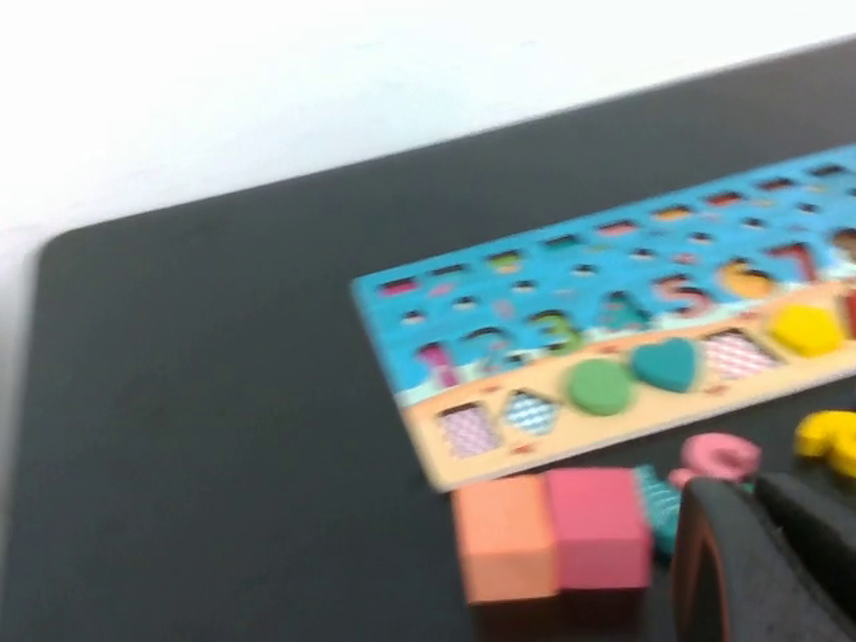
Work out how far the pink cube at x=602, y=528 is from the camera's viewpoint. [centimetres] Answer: approx. 32.1 cm
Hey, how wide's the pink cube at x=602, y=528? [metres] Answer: approx. 0.036 m
